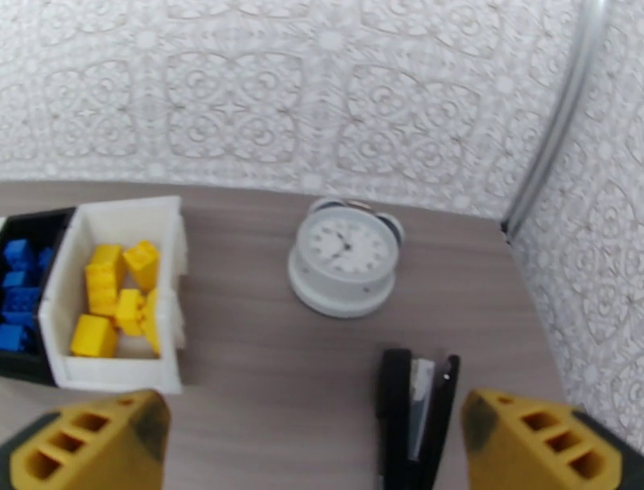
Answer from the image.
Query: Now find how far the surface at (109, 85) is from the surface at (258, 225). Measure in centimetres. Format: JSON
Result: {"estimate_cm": 31.3}
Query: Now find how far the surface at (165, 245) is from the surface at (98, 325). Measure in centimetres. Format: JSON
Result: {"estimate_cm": 9.9}
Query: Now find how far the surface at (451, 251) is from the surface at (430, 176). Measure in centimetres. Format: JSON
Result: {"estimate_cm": 12.7}
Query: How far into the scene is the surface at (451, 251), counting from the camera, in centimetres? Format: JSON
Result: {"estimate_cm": 42.7}
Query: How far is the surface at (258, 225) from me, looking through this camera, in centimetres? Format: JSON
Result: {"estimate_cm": 41.5}
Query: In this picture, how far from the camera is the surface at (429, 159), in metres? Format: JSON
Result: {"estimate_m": 0.464}
